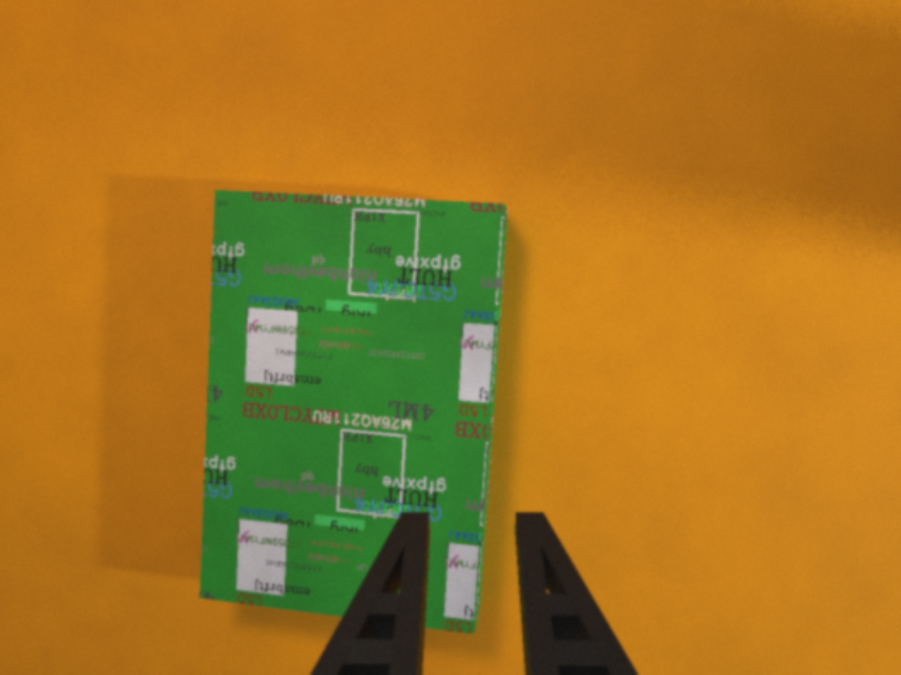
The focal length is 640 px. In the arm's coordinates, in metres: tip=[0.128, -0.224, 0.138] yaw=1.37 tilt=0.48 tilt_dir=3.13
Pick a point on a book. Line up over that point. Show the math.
Book: pixel (348, 395)
Where the gripper would land: (514, 369)
Gap right in the image: about -0.072 m
Gap up in the image: about -0.008 m
Image right, in the arm's axes = (cos(yaw), sin(yaw)) = (cos(1.37), sin(1.37)) = (0.199, 0.980)
Image up, in the arm's axes = (-sin(yaw), cos(yaw)) = (-0.980, 0.199)
Move = gap right * image right + gap up * image up = -0.072 * (0.199, 0.980) + (-0.008) * (-0.980, 0.199) = (-0.006, -0.072) m
Target = tip + move = (0.128, -0.224) + (-0.006, -0.072) = (0.122, -0.296) m
Length of the move = sqrt((-0.006)^2 + (-0.072)^2) = 0.072 m
Lined up already (within 0.02 m)? 0.072 >= 0.02, so no
